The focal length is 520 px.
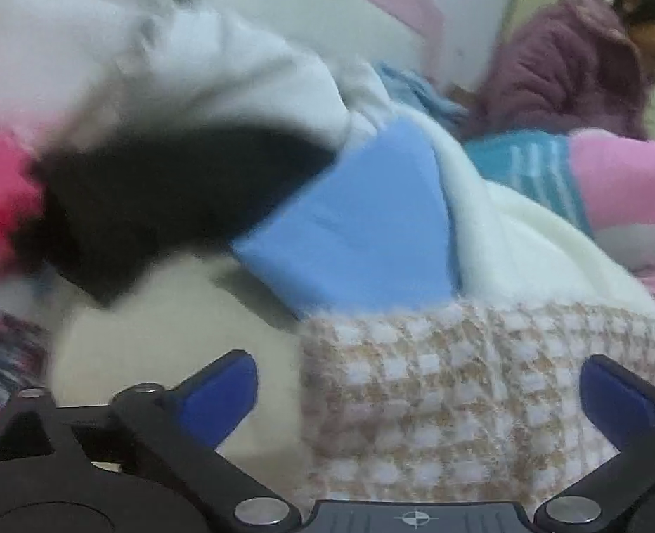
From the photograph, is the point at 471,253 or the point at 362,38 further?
the point at 362,38

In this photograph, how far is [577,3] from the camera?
0.808 meters

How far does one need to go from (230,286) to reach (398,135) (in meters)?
0.133

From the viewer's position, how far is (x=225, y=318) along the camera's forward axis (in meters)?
0.225

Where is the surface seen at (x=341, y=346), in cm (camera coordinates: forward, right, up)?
(14.6, 0.4, -2.2)

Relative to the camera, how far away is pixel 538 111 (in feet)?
2.716

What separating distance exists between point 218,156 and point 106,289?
93 millimetres

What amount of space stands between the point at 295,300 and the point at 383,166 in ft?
0.298

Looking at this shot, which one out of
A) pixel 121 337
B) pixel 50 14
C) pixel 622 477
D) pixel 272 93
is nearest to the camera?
pixel 622 477

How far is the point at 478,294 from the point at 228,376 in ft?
0.541

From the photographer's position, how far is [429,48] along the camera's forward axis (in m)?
1.422

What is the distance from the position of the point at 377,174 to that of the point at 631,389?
19.6cm

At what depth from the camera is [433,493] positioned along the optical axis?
0.444 feet

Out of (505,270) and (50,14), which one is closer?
(505,270)

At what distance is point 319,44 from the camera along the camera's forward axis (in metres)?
1.018

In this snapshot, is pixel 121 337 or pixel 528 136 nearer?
pixel 121 337

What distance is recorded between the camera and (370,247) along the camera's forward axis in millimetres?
256

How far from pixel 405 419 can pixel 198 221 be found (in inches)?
5.72

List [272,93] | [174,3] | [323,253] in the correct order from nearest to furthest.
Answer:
[323,253], [272,93], [174,3]

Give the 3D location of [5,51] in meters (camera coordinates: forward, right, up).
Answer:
(0.519, -0.408, 0.248)

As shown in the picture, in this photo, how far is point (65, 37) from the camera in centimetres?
58.0

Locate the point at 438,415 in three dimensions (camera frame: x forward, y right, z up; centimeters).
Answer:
(14.3, 3.0, -4.3)

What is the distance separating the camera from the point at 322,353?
5.71 inches
